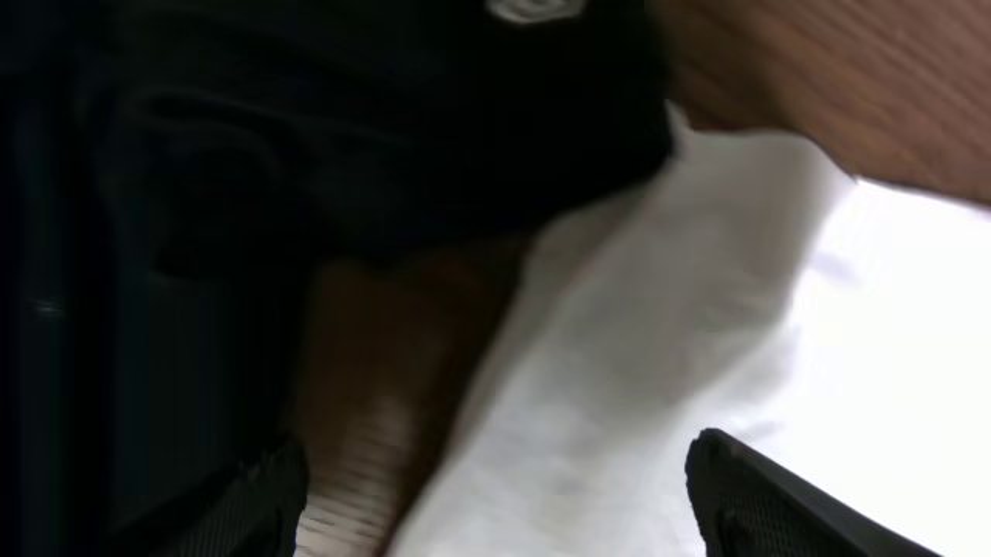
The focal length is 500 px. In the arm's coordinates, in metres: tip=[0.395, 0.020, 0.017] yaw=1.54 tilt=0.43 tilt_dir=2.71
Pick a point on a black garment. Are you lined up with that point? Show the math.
Black garment: pixel (245, 136)
Going straight down, the gripper lands at: (474, 410)
Gap right in the image ~ -0.043 m
Gap up in the image ~ 0.059 m
Image right, in the arm's axes = (cos(yaw), sin(yaw)) = (cos(1.54), sin(1.54)) = (0.031, 1.000)
Image up, in the arm's axes = (-sin(yaw), cos(yaw)) = (-1.000, 0.031)
Move = gap right * image right + gap up * image up = -0.043 * (0.031, 1.000) + 0.059 * (-1.000, 0.031) = (-0.060, -0.041) m
New position = tip + move = (0.395, 0.020) + (-0.060, -0.041) = (0.335, -0.021) m
Distance to move = sqrt((-0.060)**2 + (-0.041)**2) = 0.073 m
Lined up (within 0.02 m)? 0.073 >= 0.02, so no
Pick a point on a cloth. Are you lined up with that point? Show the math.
Cloth: pixel (709, 316)
Going straight down, the gripper lands at: (474, 410)
Gap right in the image ~ 0.054 m
Gap up in the image ~ 0.025 m
Image right, in the arm's axes = (cos(yaw), sin(yaw)) = (cos(1.54), sin(1.54)) = (0.031, 1.000)
Image up, in the arm's axes = (-sin(yaw), cos(yaw)) = (-1.000, 0.031)
Move = gap right * image right + gap up * image up = 0.054 * (0.031, 1.000) + 0.025 * (-1.000, 0.031) = (-0.023, 0.055) m
New position = tip + move = (0.395, 0.020) + (-0.023, 0.055) = (0.372, 0.075) m
Distance to move = sqrt((-0.023)**2 + 0.055**2) = 0.060 m
Lined up (within 0.02 m)? 0.060 >= 0.02, so no
